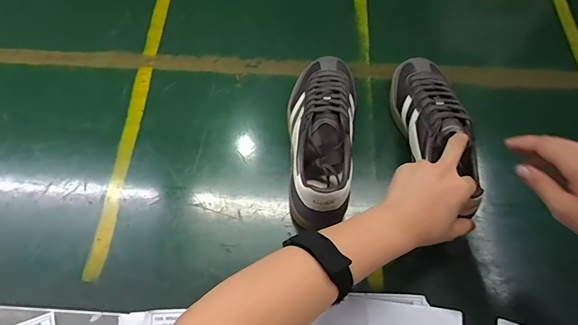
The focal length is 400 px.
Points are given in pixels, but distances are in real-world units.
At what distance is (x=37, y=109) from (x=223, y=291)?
0.464 m

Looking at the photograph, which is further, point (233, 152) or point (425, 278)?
point (233, 152)

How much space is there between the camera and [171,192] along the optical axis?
1.801 feet

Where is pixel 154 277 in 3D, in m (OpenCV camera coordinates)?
(-0.164, 0.140, 0.491)

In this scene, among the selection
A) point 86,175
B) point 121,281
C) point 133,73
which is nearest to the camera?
point 121,281

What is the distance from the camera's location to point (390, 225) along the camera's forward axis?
1.291 feet

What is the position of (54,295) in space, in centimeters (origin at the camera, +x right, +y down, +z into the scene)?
(-27.9, 15.8, 47.6)

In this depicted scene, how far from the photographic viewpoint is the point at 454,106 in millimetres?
501

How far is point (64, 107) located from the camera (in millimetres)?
598

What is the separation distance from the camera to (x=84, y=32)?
70.8 cm

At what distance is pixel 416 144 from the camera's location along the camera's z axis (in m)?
0.509

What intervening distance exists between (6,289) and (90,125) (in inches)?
9.42

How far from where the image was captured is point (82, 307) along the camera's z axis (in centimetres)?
46.8

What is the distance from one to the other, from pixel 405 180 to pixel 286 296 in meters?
0.182

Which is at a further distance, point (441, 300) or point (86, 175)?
point (86, 175)

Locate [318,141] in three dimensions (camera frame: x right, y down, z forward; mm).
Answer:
(37, -27, 513)

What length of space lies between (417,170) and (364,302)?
0.150 meters

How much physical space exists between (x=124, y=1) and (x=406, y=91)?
1.768ft

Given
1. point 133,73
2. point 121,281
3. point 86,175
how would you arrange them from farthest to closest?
point 133,73, point 86,175, point 121,281

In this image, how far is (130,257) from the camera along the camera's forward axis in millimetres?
505

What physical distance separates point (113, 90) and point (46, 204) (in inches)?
7.63

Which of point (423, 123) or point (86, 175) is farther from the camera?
point (86, 175)

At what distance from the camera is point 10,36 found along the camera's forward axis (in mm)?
691
